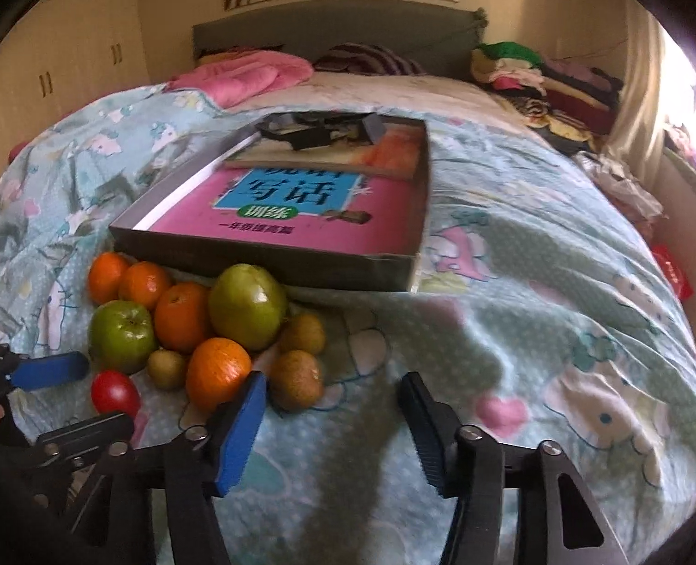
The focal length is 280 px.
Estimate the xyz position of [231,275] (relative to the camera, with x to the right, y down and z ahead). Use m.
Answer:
(-0.055, -0.004, 0.126)

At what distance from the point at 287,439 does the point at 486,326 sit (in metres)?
0.10

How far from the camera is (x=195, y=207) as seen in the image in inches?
8.92

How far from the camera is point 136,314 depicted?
0.402 feet

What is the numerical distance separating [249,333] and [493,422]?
117 mm

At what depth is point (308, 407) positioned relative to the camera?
0.375 ft

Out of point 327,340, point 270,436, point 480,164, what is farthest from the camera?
point 480,164

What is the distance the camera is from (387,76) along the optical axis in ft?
3.68

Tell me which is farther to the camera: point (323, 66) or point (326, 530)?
point (323, 66)

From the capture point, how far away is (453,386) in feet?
0.37

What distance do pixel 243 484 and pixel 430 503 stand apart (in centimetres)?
7.5

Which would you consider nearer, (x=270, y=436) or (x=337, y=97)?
(x=270, y=436)

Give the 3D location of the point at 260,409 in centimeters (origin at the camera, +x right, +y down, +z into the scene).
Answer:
(-3.5, 5.1, 10.3)

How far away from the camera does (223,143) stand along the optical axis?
285mm

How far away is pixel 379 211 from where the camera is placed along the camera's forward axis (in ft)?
0.68

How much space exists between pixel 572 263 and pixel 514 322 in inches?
4.42

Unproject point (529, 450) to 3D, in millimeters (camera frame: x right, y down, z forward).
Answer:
(58, 51, 64)

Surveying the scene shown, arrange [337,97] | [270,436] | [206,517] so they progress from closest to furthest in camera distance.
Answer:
1. [206,517]
2. [270,436]
3. [337,97]

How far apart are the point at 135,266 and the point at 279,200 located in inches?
4.87

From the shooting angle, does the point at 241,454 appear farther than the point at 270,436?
No

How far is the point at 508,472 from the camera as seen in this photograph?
58 millimetres

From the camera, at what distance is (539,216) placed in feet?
0.69

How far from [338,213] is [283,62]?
1356 mm
